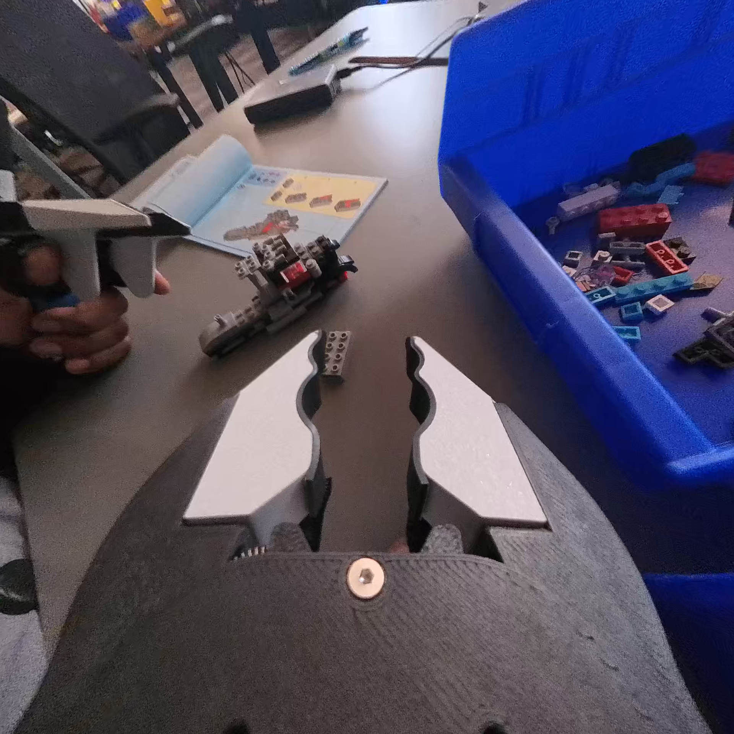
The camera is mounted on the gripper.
1. What's the depth of point x=181, y=127 in this frame?
44.7 in.
2. What's the depth of point x=364, y=407 in this frame?
7.3 in.
3. What's the depth of point x=295, y=11 in this frame?
39.7 in.
4. What's the depth of point x=517, y=506 in this frame?
2.6 in.
5. What's the depth of point x=698, y=598 in this frame?
3.1 in.
